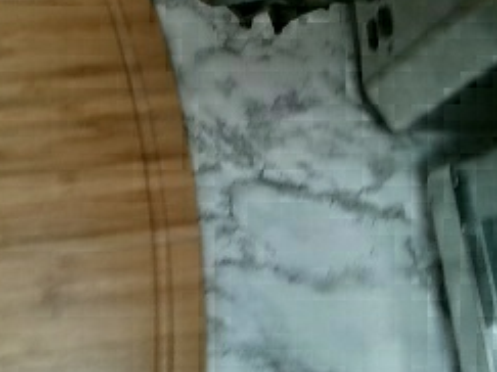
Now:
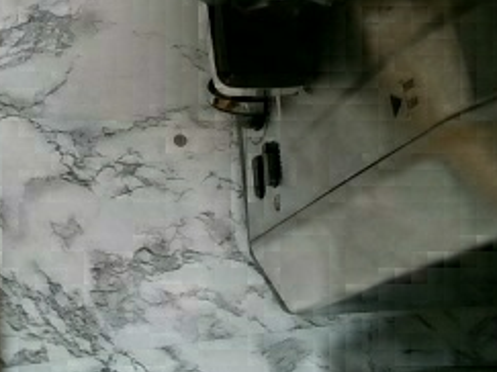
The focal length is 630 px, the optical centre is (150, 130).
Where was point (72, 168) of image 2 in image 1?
[226, 42]
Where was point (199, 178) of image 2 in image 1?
[318, 46]
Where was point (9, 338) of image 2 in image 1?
[194, 156]
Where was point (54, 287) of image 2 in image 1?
[220, 124]
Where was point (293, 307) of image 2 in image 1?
[393, 127]
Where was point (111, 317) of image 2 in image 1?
[261, 143]
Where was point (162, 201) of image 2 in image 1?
[292, 63]
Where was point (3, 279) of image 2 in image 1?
[186, 118]
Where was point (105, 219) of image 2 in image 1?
[253, 77]
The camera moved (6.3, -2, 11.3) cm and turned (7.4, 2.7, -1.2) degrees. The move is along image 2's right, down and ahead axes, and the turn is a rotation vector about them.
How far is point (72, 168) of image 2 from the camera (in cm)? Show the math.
Match in image 1: (226, 42)
Lens distortion: small
With the camera's turn undone = (226, 42) rotated by (-7.4, -2.7, 1.2) degrees = (196, 125)
Disparity in x = 196 - 72 = 124 px
Pixels from centre = 196 - 150 = 46 px
Depth = (focal length * move right - pixels from centre * move ahead) / disparity = (630 * 6.3 - 46 * 11.3) / 124 = (3969 - 519.8) / 124 = 3449.2 / 124 = 27.8 cm
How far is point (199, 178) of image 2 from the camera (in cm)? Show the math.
Match in image 1: (318, 46)
Lens distortion: small
With the camera's turn undone = (318, 46) rotated by (-7.4, -2.7, 1.2) degrees = (286, 132)
Disparity in x = 286 - 199 = 87 px
Pixels from centre = 286 - 150 = 136 px
Depth = (focal length * move right - pixels from centre * move ahead) / disparity = (630 * 6.3 - 136 * 11.3) / 87 = (3969 - 1536.8) / 87 = 2432.2 / 87 = 28.0 cm
